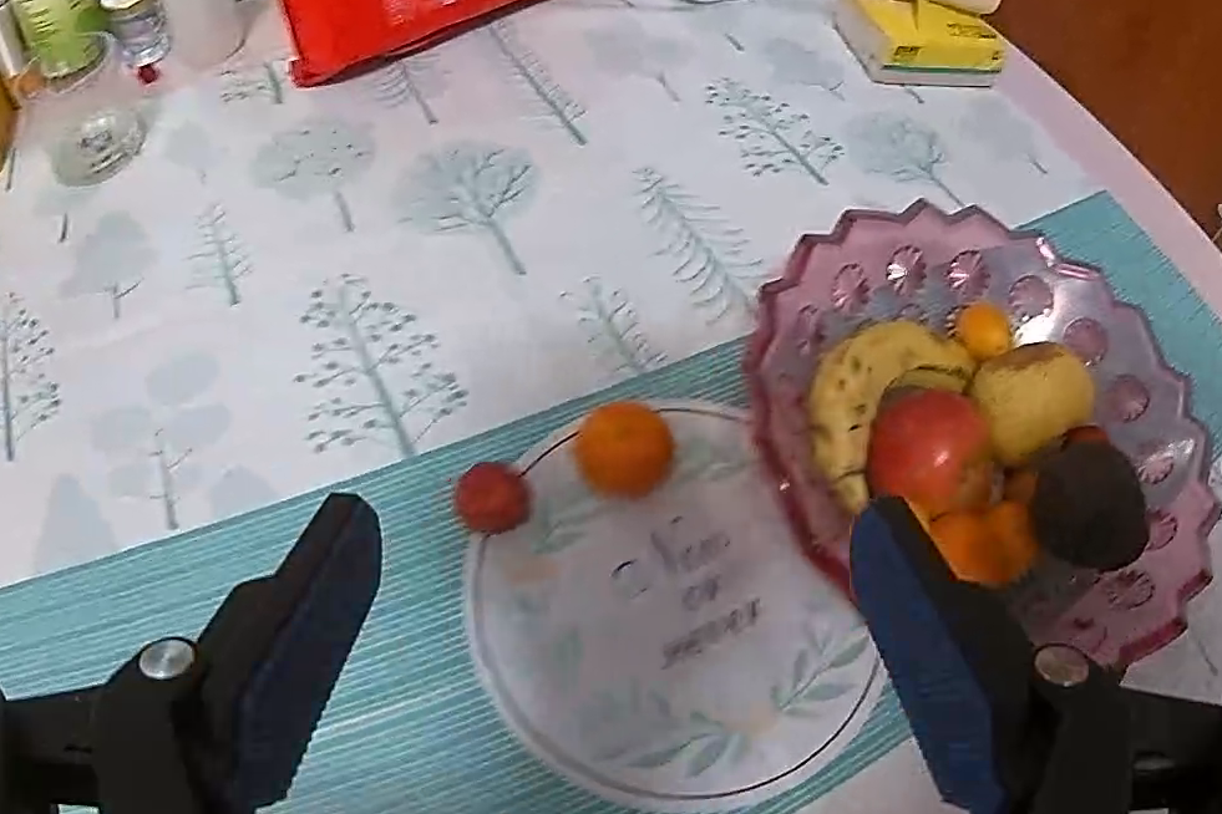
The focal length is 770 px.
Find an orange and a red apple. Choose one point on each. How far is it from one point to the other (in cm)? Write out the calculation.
Orange: at (620, 441), depth ≈ 34.3 cm
Red apple: at (932, 441), depth ≈ 32.4 cm
Difference across the image ≈ 14.2 cm
Depth difference = 34.3 − 32.4 = 1.9 cm
Straight-line distance = √(difference across the image² + depth difference²) = √(14.2² + 1.9²) = 14.3 cm
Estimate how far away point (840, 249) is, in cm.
39.0
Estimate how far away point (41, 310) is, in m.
0.39
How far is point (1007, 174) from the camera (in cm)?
55.2
